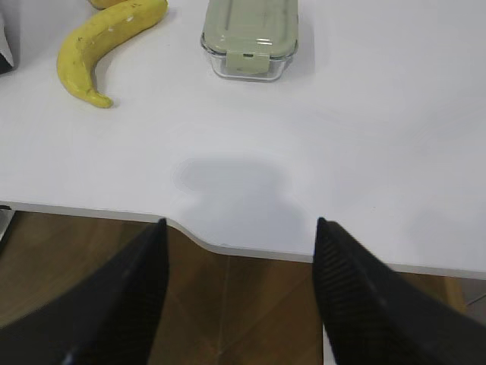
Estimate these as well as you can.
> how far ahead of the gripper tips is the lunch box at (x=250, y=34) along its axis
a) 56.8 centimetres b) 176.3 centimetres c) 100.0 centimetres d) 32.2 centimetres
d
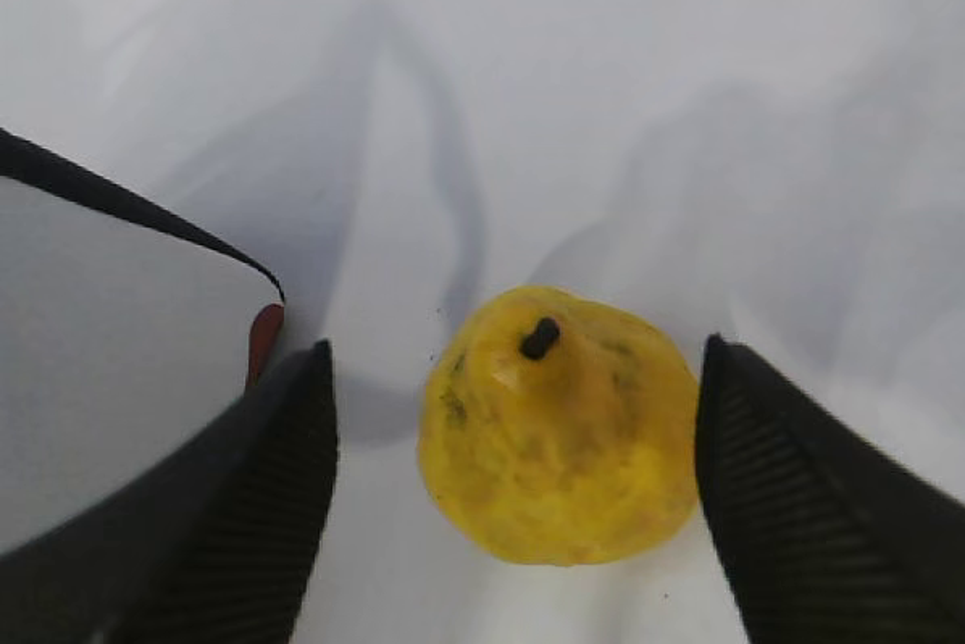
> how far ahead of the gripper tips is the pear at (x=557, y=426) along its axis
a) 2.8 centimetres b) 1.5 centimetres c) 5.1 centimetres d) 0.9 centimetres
a
